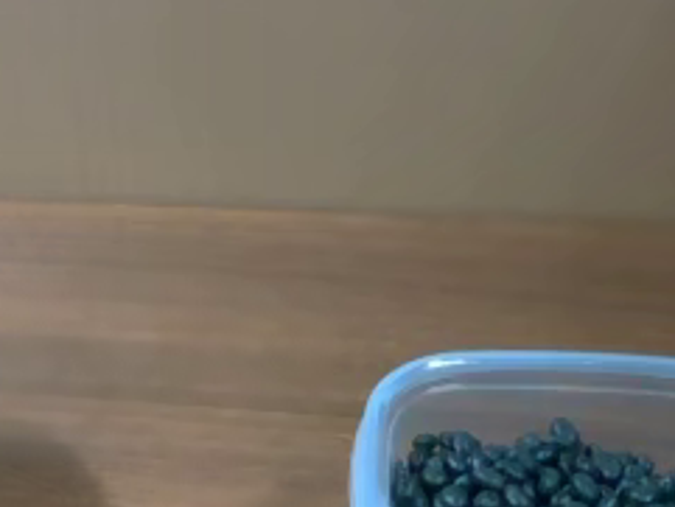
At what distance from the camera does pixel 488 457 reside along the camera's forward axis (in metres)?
0.316

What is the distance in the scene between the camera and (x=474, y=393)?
0.335m

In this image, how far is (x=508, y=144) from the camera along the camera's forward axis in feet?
1.983

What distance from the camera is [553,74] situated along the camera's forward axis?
0.581 m

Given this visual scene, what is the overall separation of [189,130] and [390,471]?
14.59 inches

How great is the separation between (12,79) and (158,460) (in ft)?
1.080

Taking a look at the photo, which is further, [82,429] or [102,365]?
[102,365]

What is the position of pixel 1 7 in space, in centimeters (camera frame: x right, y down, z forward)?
(-21.9, -16.1, 58.6)

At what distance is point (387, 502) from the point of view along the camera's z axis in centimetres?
26.7

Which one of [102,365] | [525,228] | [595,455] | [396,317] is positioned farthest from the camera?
[525,228]

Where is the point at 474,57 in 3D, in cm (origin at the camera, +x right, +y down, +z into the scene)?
(8.7, -12.5, 58.0)

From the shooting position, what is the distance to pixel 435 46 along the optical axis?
578 millimetres

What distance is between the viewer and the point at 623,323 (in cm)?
50.2

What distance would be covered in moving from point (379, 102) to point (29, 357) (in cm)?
27.4

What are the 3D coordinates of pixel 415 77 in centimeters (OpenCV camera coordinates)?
(5.0, -11.4, 58.8)

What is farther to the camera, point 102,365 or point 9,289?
point 9,289

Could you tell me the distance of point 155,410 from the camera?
0.429 metres

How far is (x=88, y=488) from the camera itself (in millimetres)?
378

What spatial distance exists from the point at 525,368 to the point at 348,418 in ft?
0.377

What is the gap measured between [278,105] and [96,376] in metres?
0.235

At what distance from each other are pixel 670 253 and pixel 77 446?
38.3 cm

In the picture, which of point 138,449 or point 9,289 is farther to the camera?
point 9,289

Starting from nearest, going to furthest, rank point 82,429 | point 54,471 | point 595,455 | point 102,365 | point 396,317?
point 595,455
point 54,471
point 82,429
point 102,365
point 396,317
